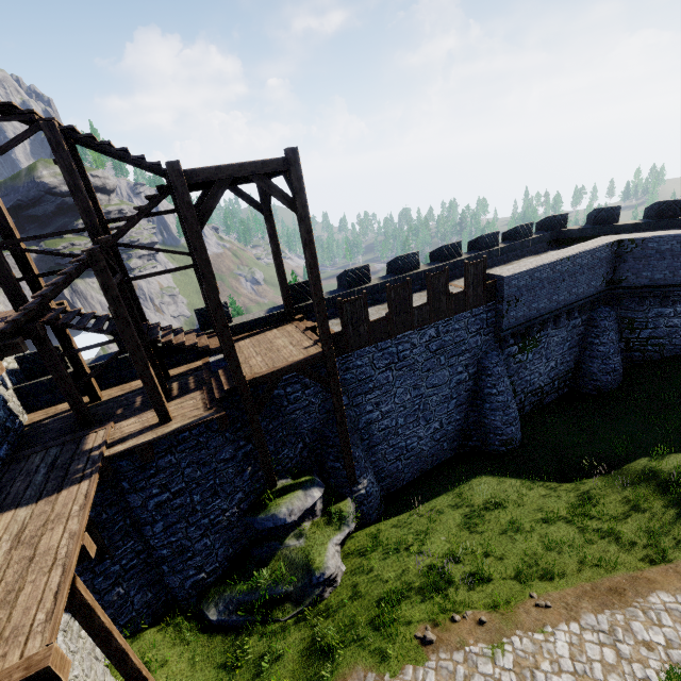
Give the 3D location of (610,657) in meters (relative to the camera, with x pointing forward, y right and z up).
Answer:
(8.16, 6.47, -7.59)

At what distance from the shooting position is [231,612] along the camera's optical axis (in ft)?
35.1

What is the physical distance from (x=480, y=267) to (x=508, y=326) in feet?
10.9

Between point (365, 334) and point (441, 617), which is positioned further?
point (365, 334)

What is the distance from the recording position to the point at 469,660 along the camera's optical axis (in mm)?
8523

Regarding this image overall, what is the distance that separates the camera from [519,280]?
1539 cm

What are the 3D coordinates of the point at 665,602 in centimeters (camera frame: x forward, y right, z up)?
(902, 861, -695)

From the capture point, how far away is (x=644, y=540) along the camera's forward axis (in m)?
11.4

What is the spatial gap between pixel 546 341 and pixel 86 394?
21194mm

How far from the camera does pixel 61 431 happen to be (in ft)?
34.9

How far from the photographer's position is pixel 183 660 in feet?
32.2

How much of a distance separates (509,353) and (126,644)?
58.6 ft

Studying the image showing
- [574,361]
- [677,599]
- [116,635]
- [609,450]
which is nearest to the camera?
[116,635]

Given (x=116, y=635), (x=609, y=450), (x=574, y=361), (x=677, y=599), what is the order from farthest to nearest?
1. (x=574, y=361)
2. (x=609, y=450)
3. (x=677, y=599)
4. (x=116, y=635)

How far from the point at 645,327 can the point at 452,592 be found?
18476mm

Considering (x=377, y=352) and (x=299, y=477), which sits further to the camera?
(x=377, y=352)

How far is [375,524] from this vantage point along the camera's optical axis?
1412 centimetres

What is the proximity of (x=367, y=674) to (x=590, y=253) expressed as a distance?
63.1ft

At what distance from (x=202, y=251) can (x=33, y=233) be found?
92620mm

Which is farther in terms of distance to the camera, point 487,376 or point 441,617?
point 487,376

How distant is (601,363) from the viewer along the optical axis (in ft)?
63.5

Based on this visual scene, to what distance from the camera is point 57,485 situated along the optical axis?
8.24 m

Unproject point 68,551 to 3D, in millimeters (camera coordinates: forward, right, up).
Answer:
(6488, -5180, -4025)
